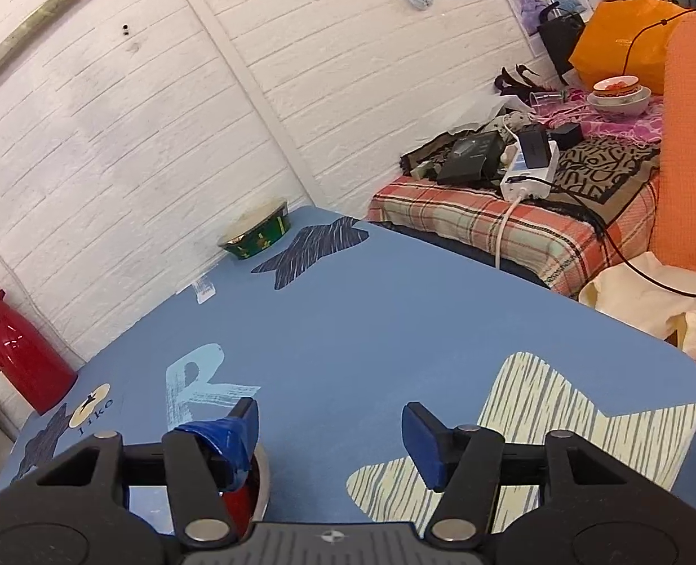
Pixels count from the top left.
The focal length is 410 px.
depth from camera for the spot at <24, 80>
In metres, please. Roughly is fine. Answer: 0.64 metres
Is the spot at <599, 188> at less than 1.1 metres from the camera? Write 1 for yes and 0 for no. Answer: 1
